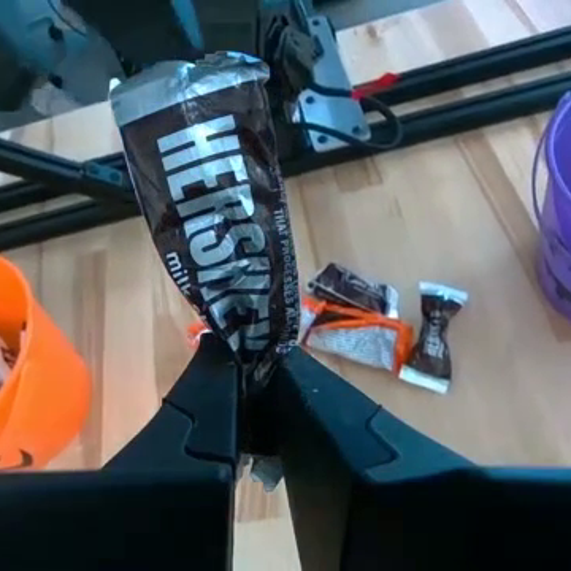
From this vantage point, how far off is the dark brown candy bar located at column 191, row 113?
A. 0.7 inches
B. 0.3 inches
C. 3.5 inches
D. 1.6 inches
C

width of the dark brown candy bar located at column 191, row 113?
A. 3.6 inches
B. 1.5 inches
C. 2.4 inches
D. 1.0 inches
D

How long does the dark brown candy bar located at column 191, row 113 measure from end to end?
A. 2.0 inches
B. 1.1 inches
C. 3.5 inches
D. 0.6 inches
A

